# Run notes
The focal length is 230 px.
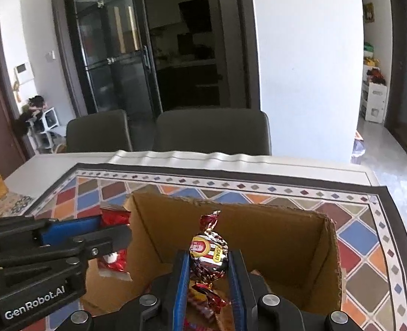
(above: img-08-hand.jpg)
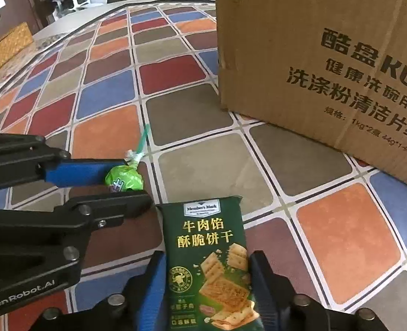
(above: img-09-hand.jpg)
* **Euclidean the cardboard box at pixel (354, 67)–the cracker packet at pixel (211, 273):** 14.0 centimetres
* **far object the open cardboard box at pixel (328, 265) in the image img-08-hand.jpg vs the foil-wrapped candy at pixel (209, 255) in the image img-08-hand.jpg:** the open cardboard box
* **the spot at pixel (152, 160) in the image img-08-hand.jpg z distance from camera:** 67.6 centimetres
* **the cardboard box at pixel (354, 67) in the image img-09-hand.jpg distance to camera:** 10.4 centimetres
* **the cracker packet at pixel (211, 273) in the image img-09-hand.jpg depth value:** 10.5 centimetres
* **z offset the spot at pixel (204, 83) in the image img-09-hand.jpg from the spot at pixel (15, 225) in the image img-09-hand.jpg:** 15.6 centimetres
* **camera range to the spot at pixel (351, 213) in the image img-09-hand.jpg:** 13.0 centimetres
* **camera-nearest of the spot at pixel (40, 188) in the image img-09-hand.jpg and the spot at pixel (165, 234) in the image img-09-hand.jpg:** the spot at pixel (165, 234) in the image img-09-hand.jpg
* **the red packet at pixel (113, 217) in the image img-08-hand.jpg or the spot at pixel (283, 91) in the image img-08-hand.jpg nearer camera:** the red packet at pixel (113, 217) in the image img-08-hand.jpg
